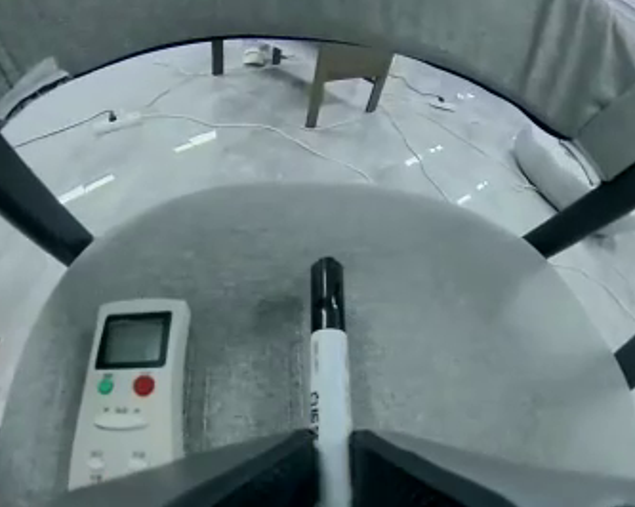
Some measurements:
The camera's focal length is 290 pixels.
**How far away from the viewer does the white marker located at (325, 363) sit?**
11.4 centimetres.

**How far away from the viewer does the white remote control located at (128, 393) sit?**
9.2 centimetres.

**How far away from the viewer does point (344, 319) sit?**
12.6 centimetres.

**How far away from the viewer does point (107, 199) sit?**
78.1 centimetres.

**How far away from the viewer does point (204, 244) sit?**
17.8 centimetres.

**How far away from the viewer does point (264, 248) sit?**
18.1 centimetres.

